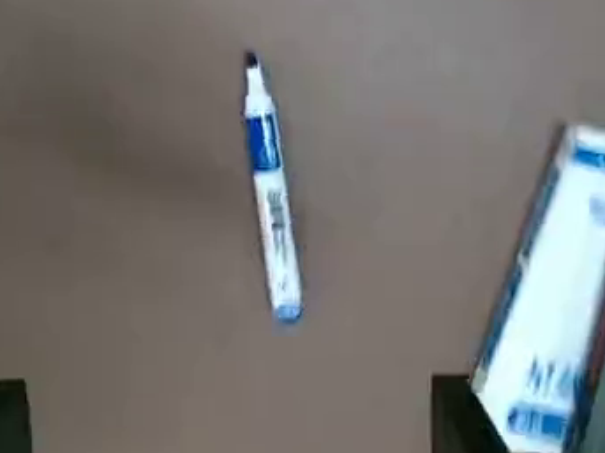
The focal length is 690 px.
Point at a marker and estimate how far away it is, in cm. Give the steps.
Position in the image: (281, 267)
Opposite edges: (250, 51), (289, 322)
Size in the image = sqrt((289 - 250)^2 + (322 - 51)^2) = 274 px
Real size: about 13.6 cm
Distance = focal length * real size / size in the image = 690 * 13.6 / 274 = 34.2 cm
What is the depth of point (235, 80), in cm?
33.5
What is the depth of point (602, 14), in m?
0.336
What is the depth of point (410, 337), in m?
0.361
